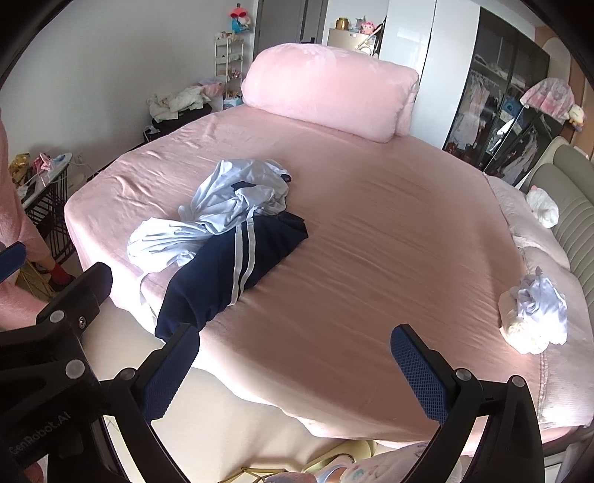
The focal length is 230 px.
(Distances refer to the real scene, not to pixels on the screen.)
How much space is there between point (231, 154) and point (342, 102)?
0.579 metres

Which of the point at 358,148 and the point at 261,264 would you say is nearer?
the point at 261,264

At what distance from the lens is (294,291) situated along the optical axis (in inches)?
14.24

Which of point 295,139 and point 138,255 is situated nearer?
point 138,255

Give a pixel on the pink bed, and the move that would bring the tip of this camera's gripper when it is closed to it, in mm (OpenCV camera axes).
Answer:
(389, 242), offset (196, -68, 328)

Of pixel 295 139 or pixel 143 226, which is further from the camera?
pixel 295 139

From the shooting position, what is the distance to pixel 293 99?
3.017ft

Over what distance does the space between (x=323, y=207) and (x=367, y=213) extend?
0.105 metres

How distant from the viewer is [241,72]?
93.86 inches

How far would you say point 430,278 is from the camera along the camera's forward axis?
1.318ft

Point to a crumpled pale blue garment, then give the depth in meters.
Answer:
(222, 212), 0.376 meters

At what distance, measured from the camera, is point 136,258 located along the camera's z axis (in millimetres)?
326

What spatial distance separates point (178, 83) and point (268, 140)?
2297 mm

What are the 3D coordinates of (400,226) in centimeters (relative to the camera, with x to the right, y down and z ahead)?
(24.4, -7.3, 49.6)

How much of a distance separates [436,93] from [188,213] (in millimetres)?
2083

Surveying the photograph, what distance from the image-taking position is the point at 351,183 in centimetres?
59.2

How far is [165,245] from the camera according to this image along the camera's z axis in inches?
12.70

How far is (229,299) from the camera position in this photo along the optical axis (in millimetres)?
298

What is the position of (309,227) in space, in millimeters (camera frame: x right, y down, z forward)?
(26, -59, 460)
